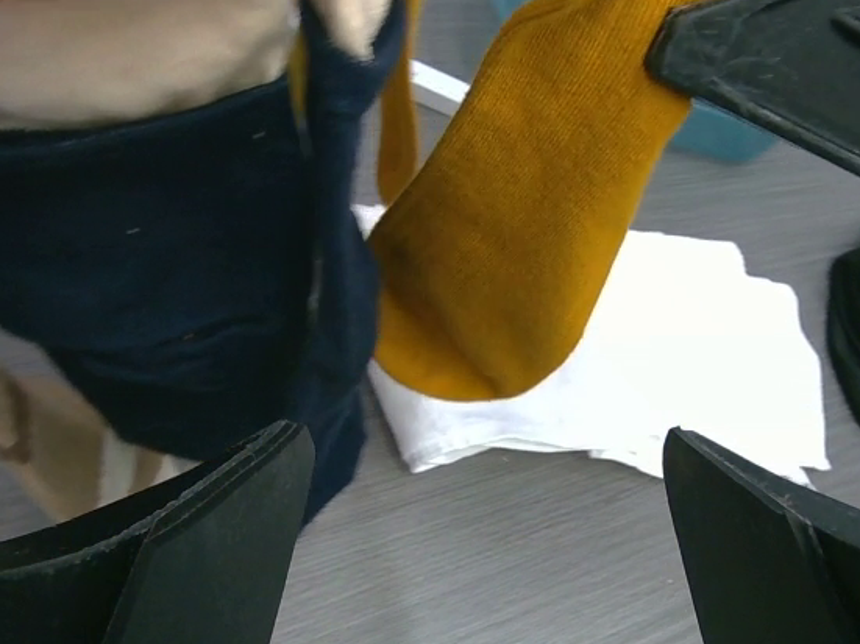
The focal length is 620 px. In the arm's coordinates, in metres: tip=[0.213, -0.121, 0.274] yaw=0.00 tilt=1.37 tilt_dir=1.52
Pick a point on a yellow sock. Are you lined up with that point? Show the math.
Yellow sock: pixel (497, 247)
Where the gripper would land if lowered straight down: (374, 588)
Error right in the picture ≈ 0.002 m
Error up in the picture ≈ 0.058 m
Picture right, in the arm's axes = (cos(yaw), sin(yaw)) = (cos(0.00), sin(0.00)) = (1.000, 0.000)
Picture up, in the arm's axes = (-sin(yaw), cos(yaw)) = (0.000, 1.000)
Move = error right × picture right + error up × picture up = 0.002 × (1.000, 0.000) + 0.058 × (0.000, 1.000) = (0.002, 0.058) m
New position = tip + move = (0.213, -0.121) + (0.002, 0.058) = (0.215, -0.063) m
Length of the move = √(0.002² + 0.058²) = 0.058 m
Lined up (within 0.02 m)? 0.058 ≥ 0.02, so no
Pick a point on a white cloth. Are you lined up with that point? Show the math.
White cloth: pixel (695, 345)
Where the gripper would land if lowered straight down: (374, 588)
Error right in the picture ≈ 0.235 m
Error up in the picture ≈ 0.191 m
Picture right, in the arm's axes = (cos(yaw), sin(yaw)) = (cos(0.00), sin(0.00)) = (1.000, 0.000)
Picture up, in the arm's axes = (-sin(yaw), cos(yaw)) = (0.000, 1.000)
Move = error right × picture right + error up × picture up = 0.235 × (1.000, 0.000) + 0.191 × (0.000, 1.000) = (0.235, 0.191) m
New position = tip + move = (0.213, -0.121) + (0.235, 0.191) = (0.448, 0.070) m
Length of the move = √(0.235² + 0.191²) = 0.303 m
Lined up (within 0.02 m)? 0.303 ≥ 0.02, so no
